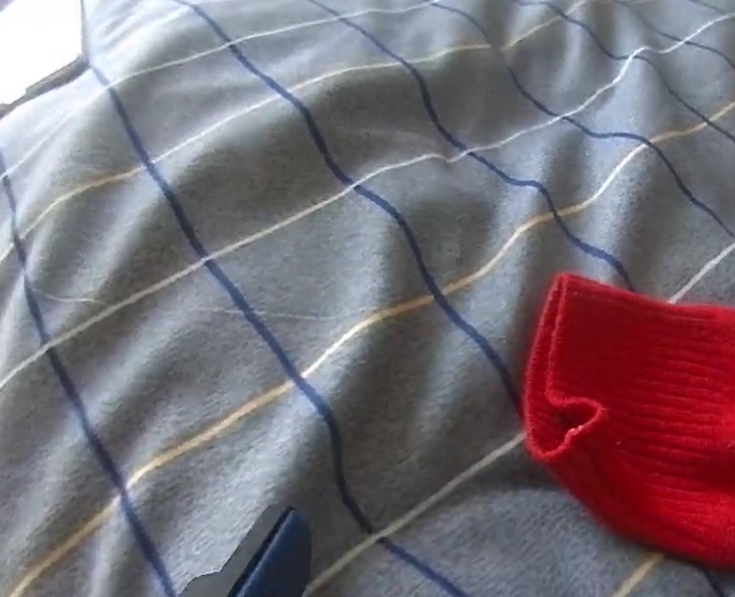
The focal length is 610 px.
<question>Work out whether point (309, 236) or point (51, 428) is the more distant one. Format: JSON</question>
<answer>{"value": "point (309, 236)"}</answer>
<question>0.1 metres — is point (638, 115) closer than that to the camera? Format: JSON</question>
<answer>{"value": false}</answer>
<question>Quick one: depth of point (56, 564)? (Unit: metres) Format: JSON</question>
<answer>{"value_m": 0.12}</answer>
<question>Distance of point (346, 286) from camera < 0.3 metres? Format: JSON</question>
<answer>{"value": true}</answer>
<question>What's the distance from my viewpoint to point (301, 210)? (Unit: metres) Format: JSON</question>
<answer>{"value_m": 0.18}</answer>
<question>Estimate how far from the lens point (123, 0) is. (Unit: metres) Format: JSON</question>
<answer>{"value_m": 0.29}</answer>
